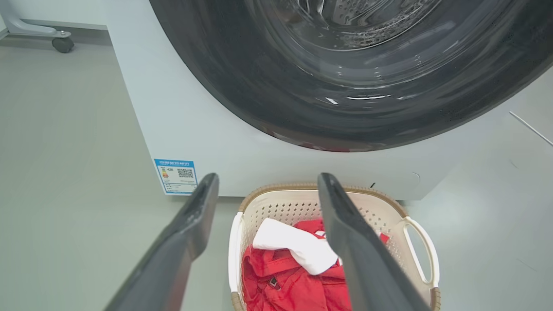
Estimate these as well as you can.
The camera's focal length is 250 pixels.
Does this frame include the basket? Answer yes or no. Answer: Yes
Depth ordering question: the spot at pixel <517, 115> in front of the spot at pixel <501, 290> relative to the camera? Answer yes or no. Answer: No
